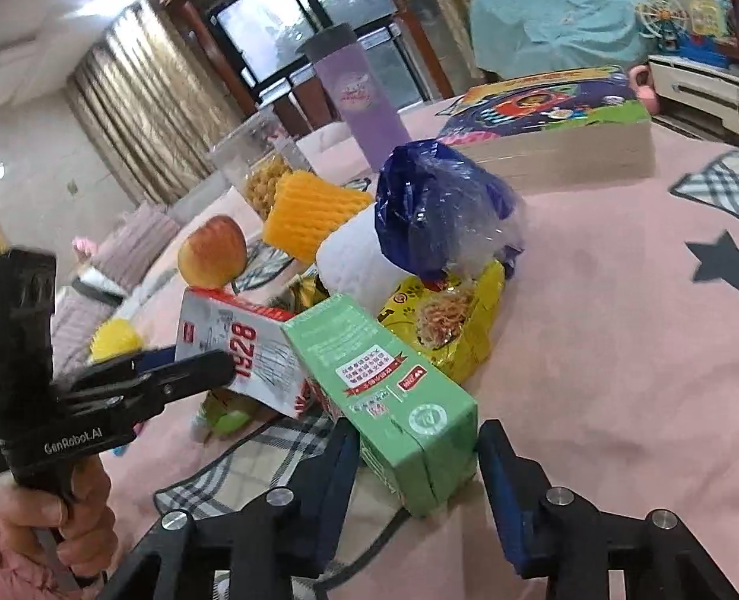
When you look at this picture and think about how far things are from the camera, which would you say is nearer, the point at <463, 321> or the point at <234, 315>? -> the point at <463, 321>
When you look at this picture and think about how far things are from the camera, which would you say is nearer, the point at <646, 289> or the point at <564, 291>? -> the point at <646, 289>
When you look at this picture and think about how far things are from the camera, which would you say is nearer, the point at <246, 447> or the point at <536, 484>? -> the point at <536, 484>
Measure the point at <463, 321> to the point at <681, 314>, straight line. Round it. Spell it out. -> nine centimetres
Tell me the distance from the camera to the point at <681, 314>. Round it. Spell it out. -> eleven centimetres
